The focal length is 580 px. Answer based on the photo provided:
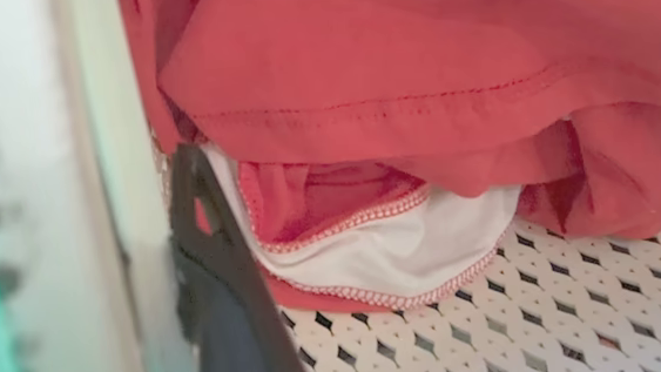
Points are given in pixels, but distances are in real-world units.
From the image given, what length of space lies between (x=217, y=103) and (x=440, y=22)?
5.6 cm

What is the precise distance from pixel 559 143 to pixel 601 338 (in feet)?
0.18

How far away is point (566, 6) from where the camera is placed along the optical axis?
0.459 ft

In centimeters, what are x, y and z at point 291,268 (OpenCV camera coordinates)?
(-1.1, 2.3, 17.1)

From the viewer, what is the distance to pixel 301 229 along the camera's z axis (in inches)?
6.77

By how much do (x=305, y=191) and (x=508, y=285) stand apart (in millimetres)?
75

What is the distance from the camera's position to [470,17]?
0.472 ft

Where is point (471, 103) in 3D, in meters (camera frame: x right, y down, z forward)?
(0.034, -0.021, 0.155)

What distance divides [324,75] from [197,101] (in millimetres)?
31

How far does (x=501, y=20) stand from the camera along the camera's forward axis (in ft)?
0.48

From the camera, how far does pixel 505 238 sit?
0.22 metres

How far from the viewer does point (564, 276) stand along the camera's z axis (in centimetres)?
21.3

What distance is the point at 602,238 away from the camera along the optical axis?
22.7cm

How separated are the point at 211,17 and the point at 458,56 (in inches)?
2.40

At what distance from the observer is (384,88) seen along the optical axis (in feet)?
0.48

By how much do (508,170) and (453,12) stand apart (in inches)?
2.53

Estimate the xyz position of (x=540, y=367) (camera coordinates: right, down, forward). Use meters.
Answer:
(0.055, 0.048, 0.186)

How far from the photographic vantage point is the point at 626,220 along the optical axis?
0.21 m
